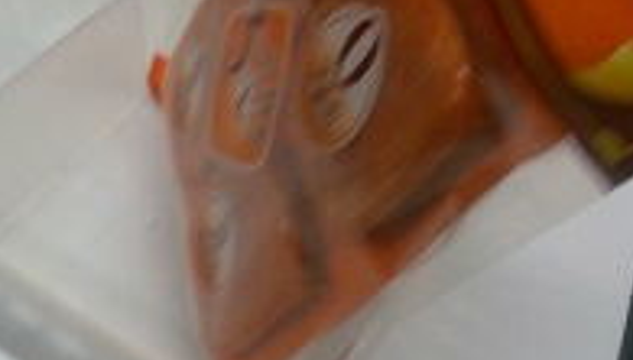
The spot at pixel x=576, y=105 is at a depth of 132 mm.
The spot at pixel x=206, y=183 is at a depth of 240 mm.
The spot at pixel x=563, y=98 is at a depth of 134 mm.
